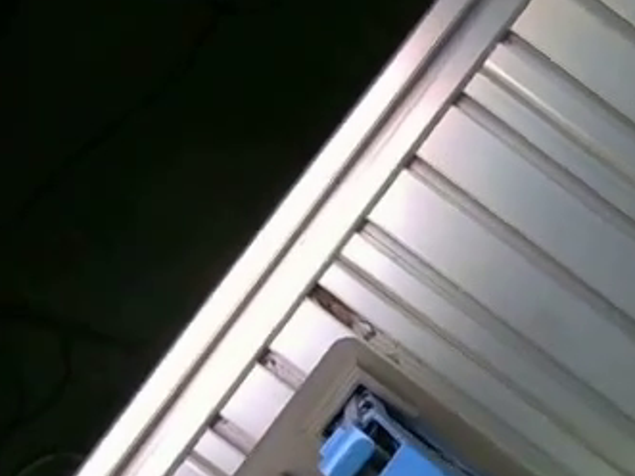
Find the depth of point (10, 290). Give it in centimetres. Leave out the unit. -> 122.7
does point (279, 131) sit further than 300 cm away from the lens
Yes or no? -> No
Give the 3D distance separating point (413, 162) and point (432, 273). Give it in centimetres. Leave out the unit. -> 5.7
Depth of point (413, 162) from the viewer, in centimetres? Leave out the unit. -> 38.2
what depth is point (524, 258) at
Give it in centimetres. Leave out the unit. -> 37.1
